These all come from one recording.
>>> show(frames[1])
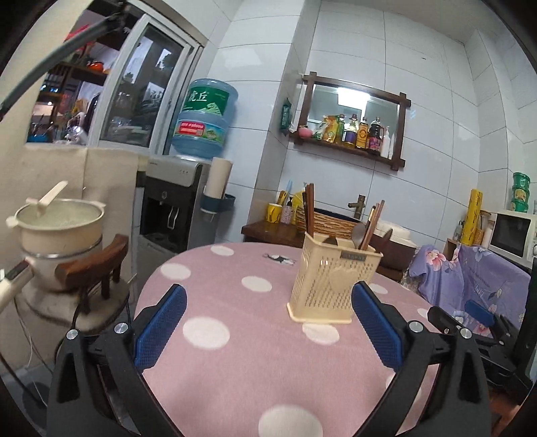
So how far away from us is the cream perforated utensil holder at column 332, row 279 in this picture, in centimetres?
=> 32.7 centimetres.
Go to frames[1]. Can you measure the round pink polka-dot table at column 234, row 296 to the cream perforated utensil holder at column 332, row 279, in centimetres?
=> 19.0 centimetres.
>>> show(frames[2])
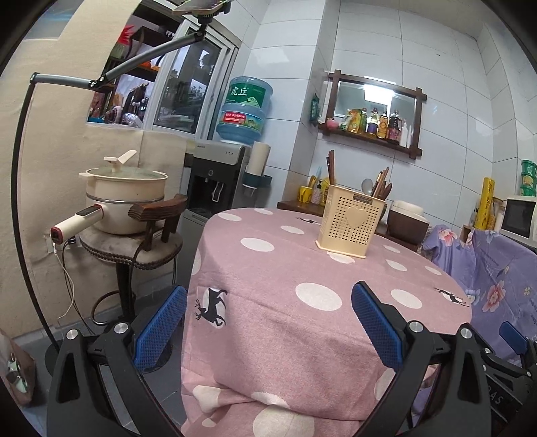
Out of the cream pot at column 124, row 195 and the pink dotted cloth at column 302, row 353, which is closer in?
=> The pink dotted cloth.
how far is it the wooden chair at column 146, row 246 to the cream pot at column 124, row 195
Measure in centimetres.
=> 15.3 centimetres.
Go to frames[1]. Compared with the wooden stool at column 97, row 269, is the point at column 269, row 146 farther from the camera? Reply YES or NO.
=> YES.
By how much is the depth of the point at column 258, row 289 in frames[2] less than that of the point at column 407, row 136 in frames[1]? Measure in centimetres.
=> 79.0 centimetres.
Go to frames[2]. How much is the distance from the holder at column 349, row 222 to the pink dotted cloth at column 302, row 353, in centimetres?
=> 34.3 centimetres.
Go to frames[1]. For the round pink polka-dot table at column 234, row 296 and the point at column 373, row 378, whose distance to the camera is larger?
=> The round pink polka-dot table at column 234, row 296.
